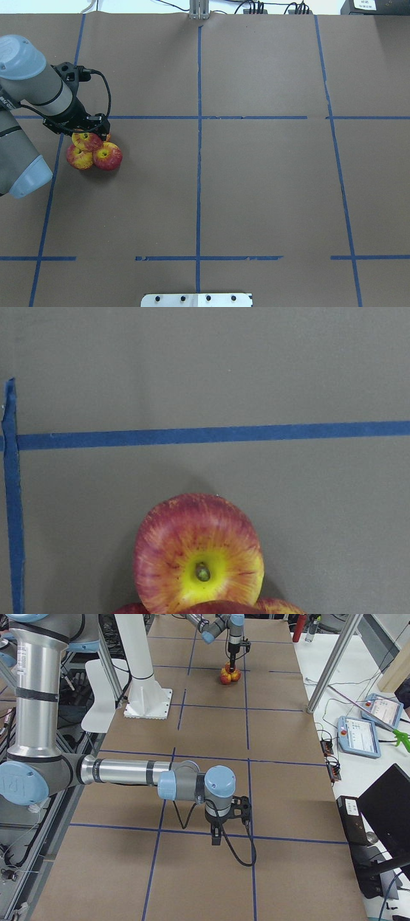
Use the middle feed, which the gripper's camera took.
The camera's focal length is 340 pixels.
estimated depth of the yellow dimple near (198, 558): 6.2in
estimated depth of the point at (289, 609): 7.3in
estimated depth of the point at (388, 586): 8.9in
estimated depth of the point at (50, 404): 8.2in
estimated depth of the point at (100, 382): 8.3in
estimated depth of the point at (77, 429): 8.3in
